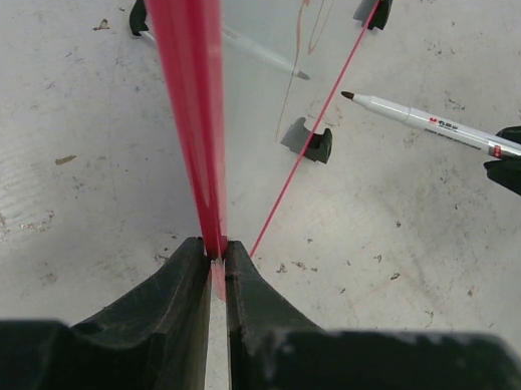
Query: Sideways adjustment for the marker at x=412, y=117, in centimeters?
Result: Looks like 9.7 cm right.
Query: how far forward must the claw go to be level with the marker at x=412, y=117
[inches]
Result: 3.6 in or so.
